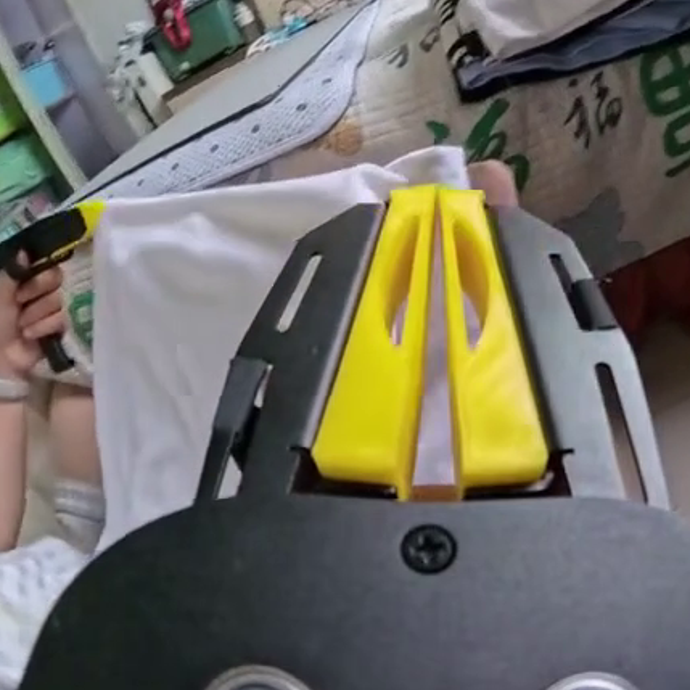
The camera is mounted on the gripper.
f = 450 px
| deeper of point (634, 92) and point (594, 171) | point (594, 171) |
| deeper of point (61, 58) and point (565, 200) | point (61, 58) |
| deeper of point (37, 42) and point (652, 69) | point (37, 42) |
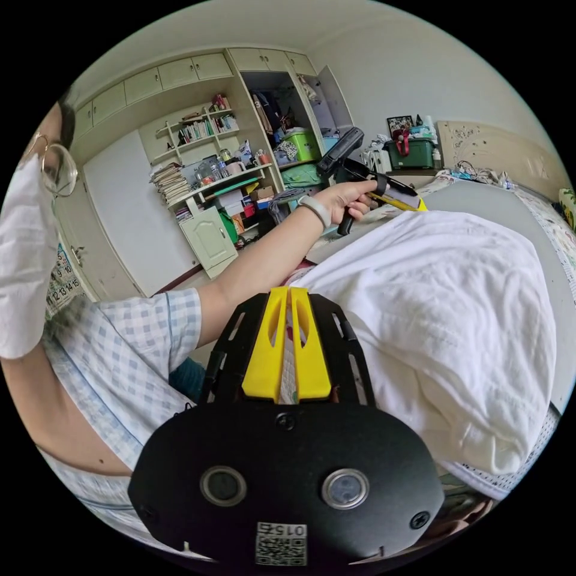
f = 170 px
| deeper of point (222, 227) and point (185, 275) | point (185, 275) |
| deeper of point (267, 143) and point (236, 149) | point (236, 149) |
